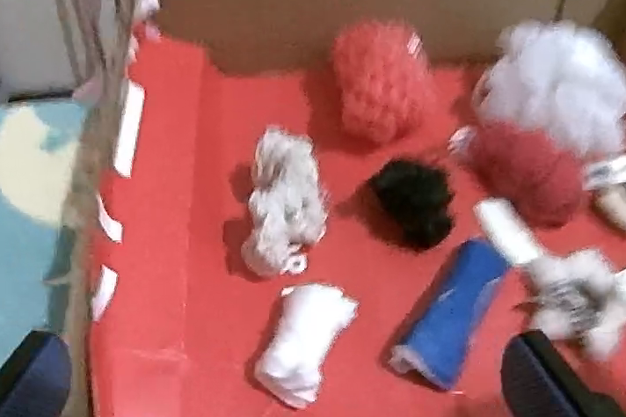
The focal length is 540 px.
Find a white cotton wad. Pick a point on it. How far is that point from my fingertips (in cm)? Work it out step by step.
Where the fingertips would meet: pixel (283, 324), depth ~ 13.1 cm
White cotton wad: pixel (315, 310), depth ~ 21.6 cm
Forward = object depth - fingertip depth = 21.6 - 13.1 = 8.5 cm
Right of the fingertips ~ 1.3 cm
Down from the fingertips ~ 1.7 cm
Straight-line distance = sqrt(forward**2 + right**2 + down**2) = sqrt(8.5**2 + 1.3**2 + 1.7**2) = 8.8 cm
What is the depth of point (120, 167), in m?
0.244
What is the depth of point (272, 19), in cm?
31.7
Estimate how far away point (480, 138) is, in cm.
28.5
